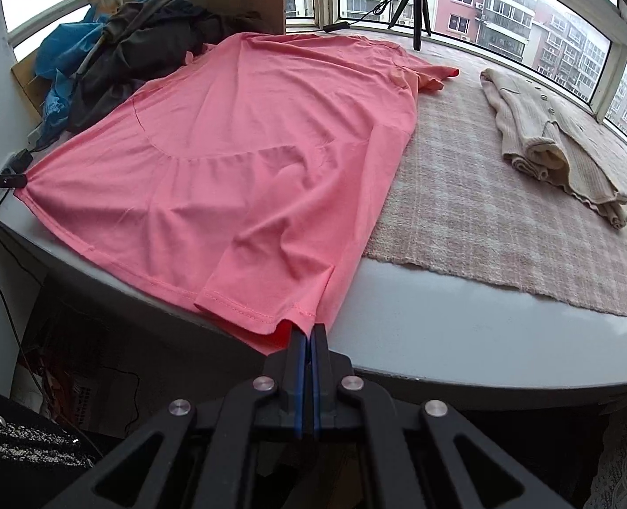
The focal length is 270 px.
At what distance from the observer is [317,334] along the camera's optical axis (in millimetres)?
112

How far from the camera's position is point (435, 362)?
0.461 ft

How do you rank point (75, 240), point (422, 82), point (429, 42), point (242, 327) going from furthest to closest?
point (429, 42) > point (422, 82) > point (75, 240) > point (242, 327)

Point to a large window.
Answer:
(506, 9)

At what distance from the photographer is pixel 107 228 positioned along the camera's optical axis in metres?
0.191

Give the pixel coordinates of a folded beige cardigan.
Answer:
(550,142)

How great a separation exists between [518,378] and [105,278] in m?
0.309

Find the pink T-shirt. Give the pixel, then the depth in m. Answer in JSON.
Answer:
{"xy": [242, 150], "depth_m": 0.231}

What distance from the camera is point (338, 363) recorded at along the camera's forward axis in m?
0.095

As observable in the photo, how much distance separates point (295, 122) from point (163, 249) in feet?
0.583

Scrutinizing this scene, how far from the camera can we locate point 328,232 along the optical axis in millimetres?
180

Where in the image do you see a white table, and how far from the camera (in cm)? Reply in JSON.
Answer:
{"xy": [462, 331], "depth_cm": 14.9}

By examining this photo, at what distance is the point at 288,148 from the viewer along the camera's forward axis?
0.229 m

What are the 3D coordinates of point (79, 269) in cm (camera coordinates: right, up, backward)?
(-20.2, -1.2, -17.0)

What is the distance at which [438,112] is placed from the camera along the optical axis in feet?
0.922

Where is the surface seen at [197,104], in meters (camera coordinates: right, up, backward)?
(-0.151, 0.198, -0.293)

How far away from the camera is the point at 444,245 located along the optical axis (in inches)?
7.11

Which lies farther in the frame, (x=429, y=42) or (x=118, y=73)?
(x=429, y=42)

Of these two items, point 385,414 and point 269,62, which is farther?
point 269,62

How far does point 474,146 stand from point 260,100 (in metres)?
0.253

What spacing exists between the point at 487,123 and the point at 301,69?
0.277m
